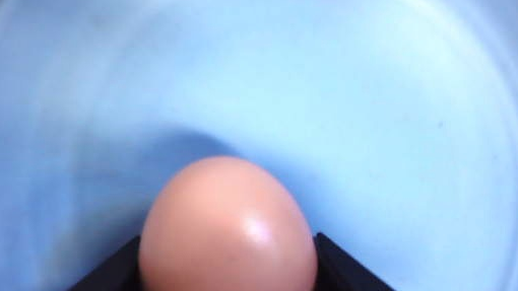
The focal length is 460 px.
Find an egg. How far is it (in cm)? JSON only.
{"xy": [229, 264], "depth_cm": 9.9}
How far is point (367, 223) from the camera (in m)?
0.142
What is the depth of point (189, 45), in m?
0.137
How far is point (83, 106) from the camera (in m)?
0.134
